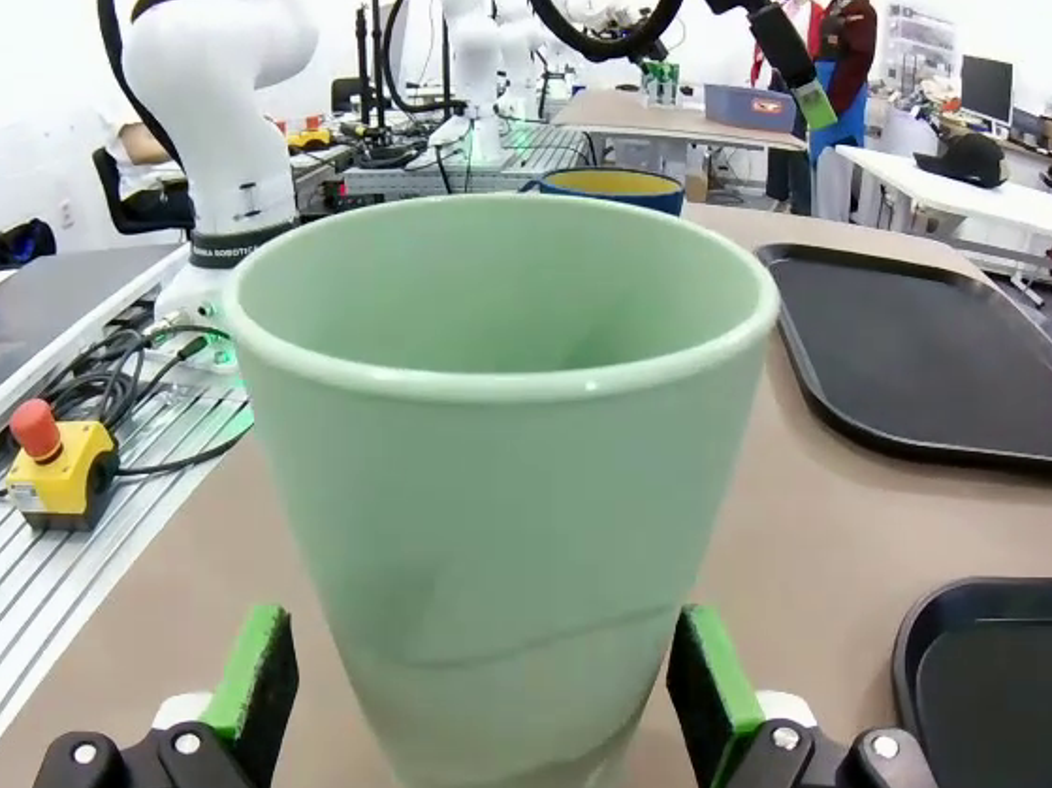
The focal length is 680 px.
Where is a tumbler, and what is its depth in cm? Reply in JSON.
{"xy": [495, 504], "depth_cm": 7.9}
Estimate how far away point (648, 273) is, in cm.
13.4
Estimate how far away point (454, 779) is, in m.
0.13
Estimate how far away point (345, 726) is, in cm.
20.5
